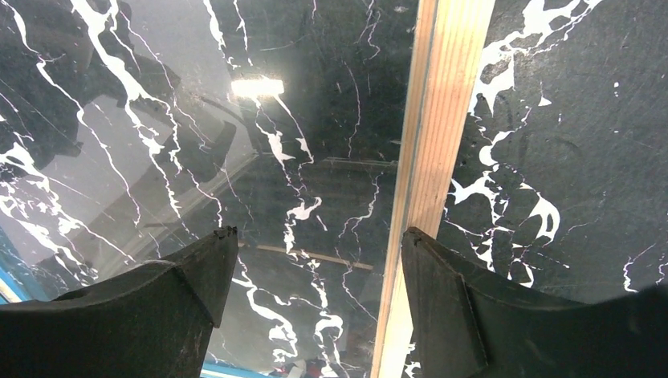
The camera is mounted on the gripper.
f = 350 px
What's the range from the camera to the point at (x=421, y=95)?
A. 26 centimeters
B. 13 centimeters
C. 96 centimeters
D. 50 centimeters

B

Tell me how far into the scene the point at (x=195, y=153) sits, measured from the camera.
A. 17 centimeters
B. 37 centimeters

A

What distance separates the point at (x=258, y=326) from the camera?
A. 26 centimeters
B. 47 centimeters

A

